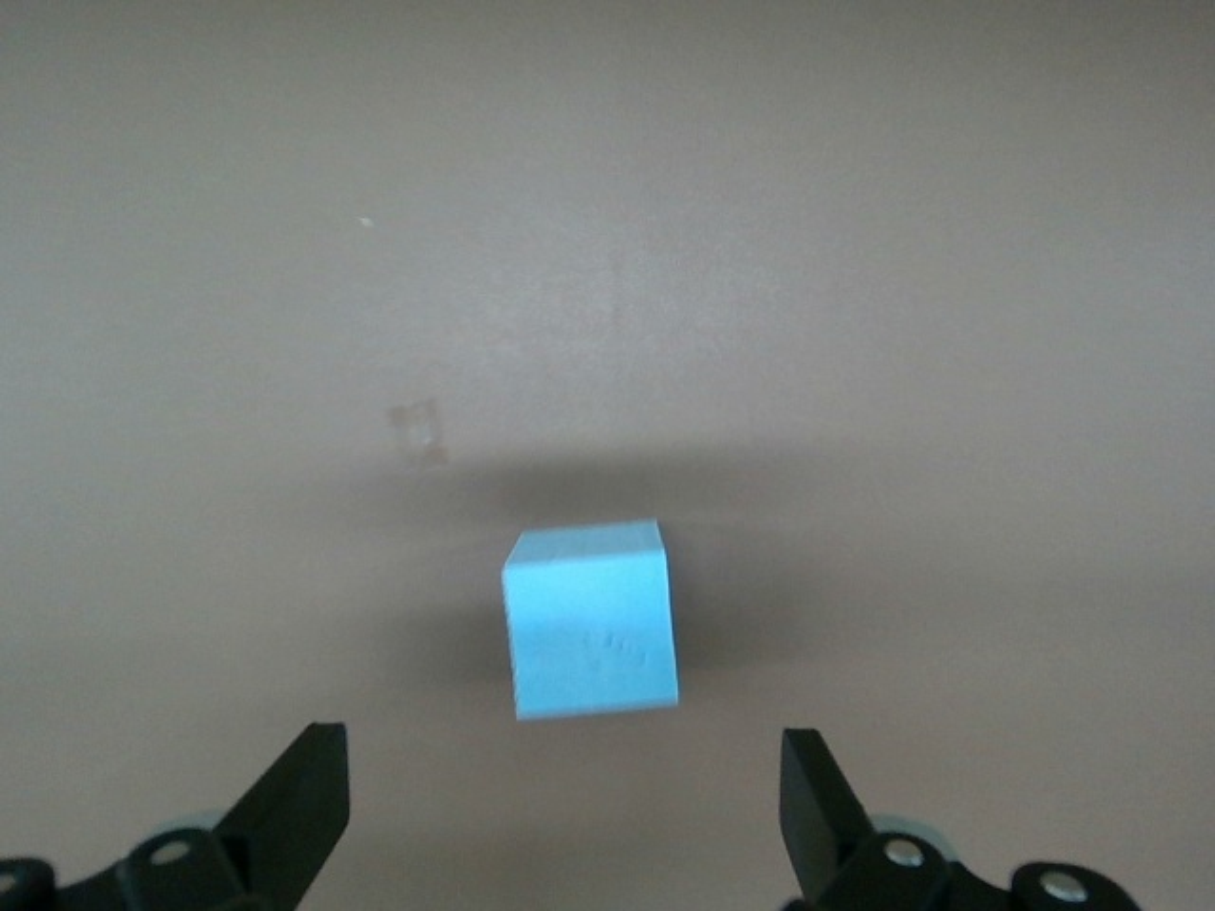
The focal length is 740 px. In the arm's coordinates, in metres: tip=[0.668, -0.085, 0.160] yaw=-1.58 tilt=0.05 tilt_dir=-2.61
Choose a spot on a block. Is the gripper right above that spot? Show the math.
Block: pixel (591, 619)
Spot straight below the gripper: (579, 585)
Offset right in the picture ≈ 0.004 m
Offset up in the picture ≈ -0.014 m
Picture right, in the arm's axes = (cos(yaw), sin(yaw)) = (cos(-1.58), sin(-1.58)) = (-0.009, -1.000)
Picture up, in the arm's axes = (-sin(yaw), cos(yaw)) = (1.000, -0.009)
Move = offset right × picture right + offset up × picture up = 0.004 × (-0.009, -1.000) + (-0.014) × (1.000, -0.009) = (-0.014, -0.004) m
Goal = tip + move = (0.668, -0.085) + (-0.014, -0.004) = (0.654, -0.089) m
Length of the move = √((-0.014)² + (-0.004)²) = 0.015 m
Lined up (within 0.02 m)? 0.015 < 0.02, so yes
